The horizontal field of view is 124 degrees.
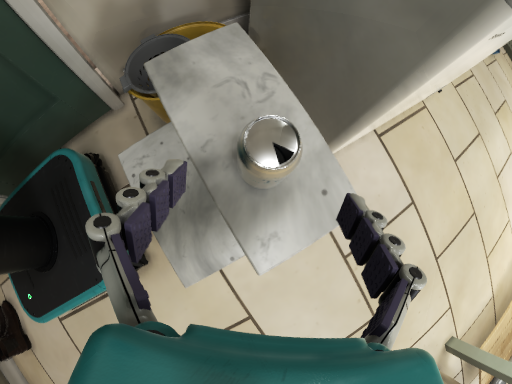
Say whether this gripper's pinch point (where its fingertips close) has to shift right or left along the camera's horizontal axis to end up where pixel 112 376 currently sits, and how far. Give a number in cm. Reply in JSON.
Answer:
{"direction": "left", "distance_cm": 3.0}

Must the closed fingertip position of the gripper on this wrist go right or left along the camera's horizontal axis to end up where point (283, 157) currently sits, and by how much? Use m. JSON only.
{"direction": "right", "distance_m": 0.032}

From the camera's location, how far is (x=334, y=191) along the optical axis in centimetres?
33.6

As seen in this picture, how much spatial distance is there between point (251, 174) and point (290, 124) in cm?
6.3

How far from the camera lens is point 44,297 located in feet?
1.640

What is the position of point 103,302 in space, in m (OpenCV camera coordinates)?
(-0.608, 0.440, 0.736)

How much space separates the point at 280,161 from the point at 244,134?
0.124m

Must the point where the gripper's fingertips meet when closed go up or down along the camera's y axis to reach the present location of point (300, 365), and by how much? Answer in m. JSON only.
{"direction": "down", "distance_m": 0.031}

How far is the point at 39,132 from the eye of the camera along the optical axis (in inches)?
24.29

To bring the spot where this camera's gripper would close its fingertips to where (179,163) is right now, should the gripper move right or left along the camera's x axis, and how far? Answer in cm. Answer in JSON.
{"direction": "left", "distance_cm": 5.3}

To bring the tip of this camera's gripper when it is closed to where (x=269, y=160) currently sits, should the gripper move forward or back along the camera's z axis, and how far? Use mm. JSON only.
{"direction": "forward", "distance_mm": 68}

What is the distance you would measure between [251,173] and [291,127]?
60 mm

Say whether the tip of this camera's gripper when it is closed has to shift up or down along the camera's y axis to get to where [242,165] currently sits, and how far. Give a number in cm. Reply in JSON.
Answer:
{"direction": "up", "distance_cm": 2.9}

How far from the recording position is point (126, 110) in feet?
2.728

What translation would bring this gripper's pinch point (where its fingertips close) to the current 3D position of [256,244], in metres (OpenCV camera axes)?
(-0.006, 0.070, 0.170)

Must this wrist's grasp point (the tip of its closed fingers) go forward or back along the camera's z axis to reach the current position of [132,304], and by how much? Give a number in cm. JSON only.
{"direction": "back", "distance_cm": 9.3}

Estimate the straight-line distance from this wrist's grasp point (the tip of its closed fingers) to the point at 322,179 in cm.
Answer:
20.9

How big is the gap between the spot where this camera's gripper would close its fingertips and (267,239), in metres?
0.183

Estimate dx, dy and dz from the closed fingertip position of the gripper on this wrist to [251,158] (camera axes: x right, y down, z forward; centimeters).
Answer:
(-1.1, -3.3, 6.4)

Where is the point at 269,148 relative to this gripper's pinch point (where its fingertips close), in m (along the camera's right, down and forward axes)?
(0.006, -0.043, 0.069)
